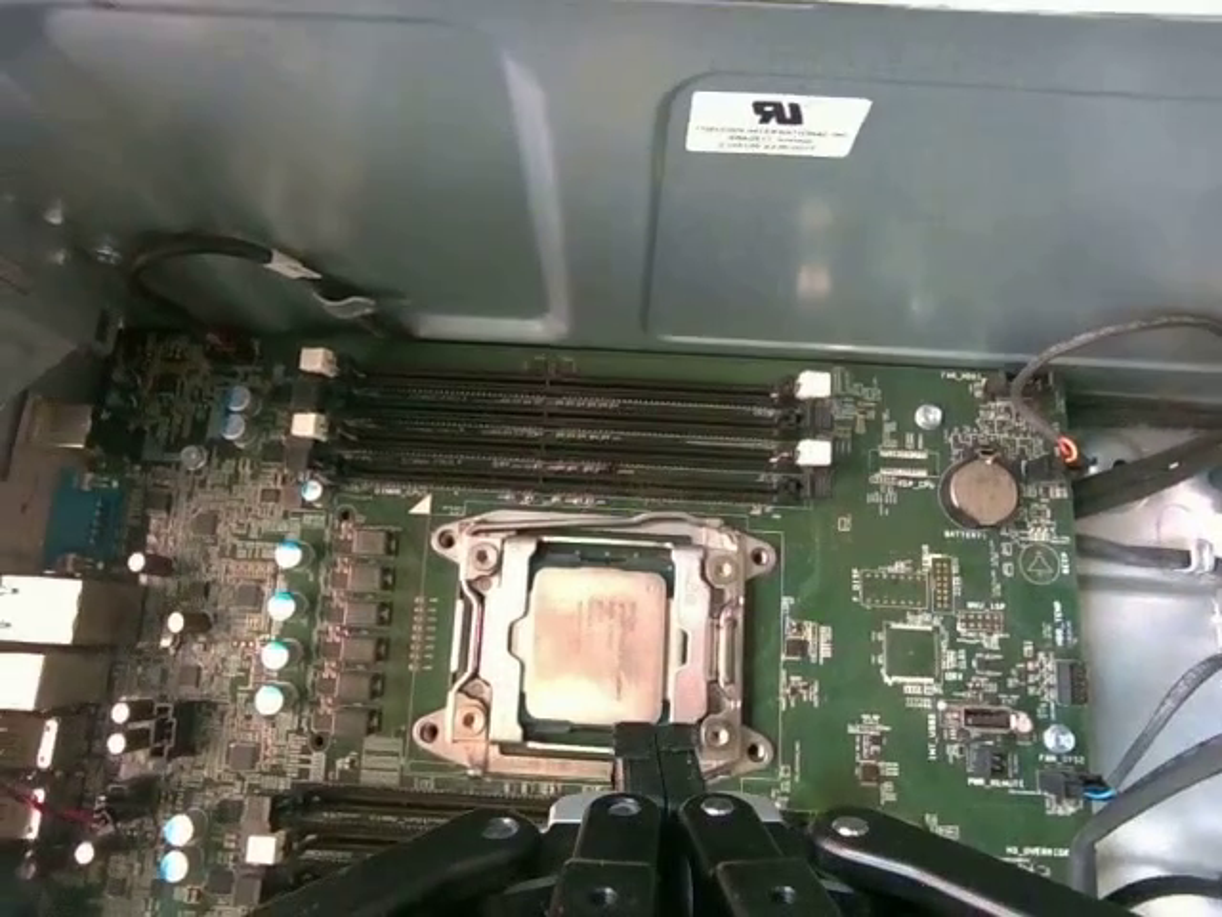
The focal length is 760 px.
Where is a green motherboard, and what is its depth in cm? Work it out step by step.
Pixel: (909, 682)
Edge pixels: (151, 624), (1077, 624)
Apparent size = 1077 - 151 = 926 px
True size ≈ 27.5 cm
Distance from the camera = focal length · true size / apparent size = 760 · 27.5 / 926 = 22.6 cm
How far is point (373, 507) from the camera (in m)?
0.231
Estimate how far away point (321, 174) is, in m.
0.162
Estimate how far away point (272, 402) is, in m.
0.238
